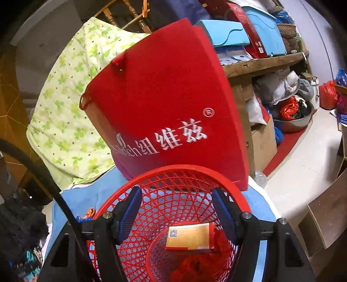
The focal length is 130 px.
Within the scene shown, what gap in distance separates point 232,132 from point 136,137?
14.2cm

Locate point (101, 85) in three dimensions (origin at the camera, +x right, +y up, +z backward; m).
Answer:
(-0.105, 0.095, -0.150)

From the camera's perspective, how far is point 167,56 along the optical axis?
4.72 inches

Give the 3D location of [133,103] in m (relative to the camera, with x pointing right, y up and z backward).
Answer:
(-0.056, 0.065, -0.164)

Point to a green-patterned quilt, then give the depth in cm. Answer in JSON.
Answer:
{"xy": [71, 104], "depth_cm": 78.0}

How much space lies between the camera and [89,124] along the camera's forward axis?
34.39 inches

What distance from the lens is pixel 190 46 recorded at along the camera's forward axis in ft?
0.359

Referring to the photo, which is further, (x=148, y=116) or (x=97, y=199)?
(x=97, y=199)

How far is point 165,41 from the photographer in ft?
0.354

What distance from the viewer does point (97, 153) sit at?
2.818 feet

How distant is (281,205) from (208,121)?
2.108 feet

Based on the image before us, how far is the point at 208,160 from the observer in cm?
20.5

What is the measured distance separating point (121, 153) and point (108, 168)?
64.7 cm

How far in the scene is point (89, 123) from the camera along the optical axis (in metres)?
0.870

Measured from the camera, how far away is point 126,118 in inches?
7.15

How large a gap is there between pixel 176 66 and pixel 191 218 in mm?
243

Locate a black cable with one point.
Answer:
(42, 175)

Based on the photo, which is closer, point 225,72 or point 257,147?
point 225,72

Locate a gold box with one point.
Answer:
(191, 236)

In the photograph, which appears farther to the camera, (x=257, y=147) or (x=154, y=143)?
(x=257, y=147)

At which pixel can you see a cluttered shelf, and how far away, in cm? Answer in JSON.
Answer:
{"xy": [260, 63], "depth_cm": 34.0}
